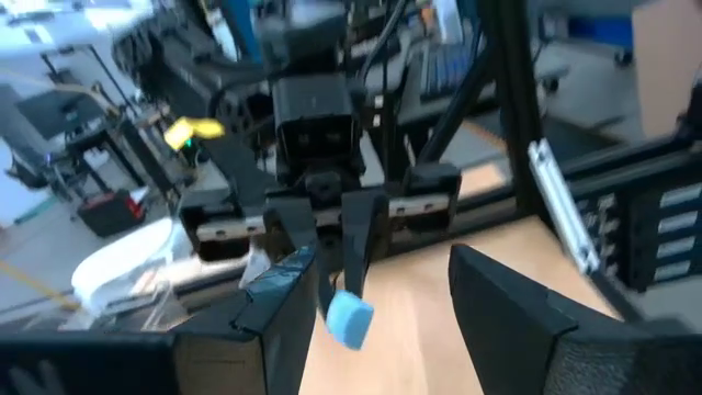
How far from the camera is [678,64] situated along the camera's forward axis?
4.651 feet

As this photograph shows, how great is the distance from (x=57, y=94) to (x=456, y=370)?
15.311 feet

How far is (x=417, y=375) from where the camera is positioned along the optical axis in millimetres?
349

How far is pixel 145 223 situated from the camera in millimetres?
3506

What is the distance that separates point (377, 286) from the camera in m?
0.473

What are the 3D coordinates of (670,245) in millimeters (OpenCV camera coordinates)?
(430, 60, 477)

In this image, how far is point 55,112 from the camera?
141.50 inches

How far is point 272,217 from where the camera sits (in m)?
0.217

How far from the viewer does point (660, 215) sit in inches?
17.97

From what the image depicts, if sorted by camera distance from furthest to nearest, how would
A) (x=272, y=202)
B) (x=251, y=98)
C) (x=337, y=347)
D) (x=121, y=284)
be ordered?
(x=121, y=284), (x=337, y=347), (x=251, y=98), (x=272, y=202)

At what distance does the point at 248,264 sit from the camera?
58.5cm

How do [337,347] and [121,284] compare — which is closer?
[337,347]

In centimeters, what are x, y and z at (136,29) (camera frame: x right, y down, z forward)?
(-24.0, -19.0, 38.9)

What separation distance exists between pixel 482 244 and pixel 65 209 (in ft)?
17.205

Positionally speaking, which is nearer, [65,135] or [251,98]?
[251,98]

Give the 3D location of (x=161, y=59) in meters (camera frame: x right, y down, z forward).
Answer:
(-0.222, -0.163, 0.408)

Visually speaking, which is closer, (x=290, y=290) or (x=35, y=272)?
(x=290, y=290)

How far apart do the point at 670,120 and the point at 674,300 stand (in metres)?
1.472

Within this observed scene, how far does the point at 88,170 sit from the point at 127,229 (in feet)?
2.925

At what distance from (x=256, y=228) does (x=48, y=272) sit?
421.6 cm

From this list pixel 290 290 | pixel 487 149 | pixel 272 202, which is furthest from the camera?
pixel 487 149

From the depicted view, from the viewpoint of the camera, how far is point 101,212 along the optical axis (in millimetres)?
3431

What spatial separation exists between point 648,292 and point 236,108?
1.999 ft
